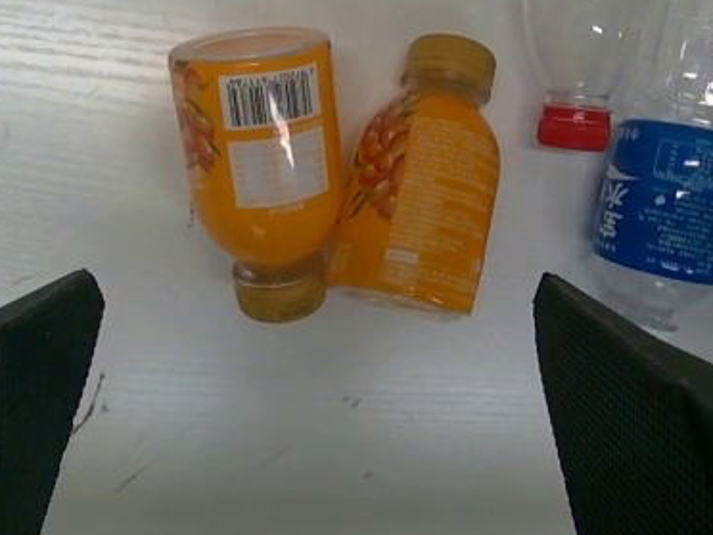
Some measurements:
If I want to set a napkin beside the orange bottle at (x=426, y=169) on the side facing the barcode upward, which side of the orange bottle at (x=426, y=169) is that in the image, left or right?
left
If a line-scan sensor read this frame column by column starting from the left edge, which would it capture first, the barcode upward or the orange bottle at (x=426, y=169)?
the barcode upward
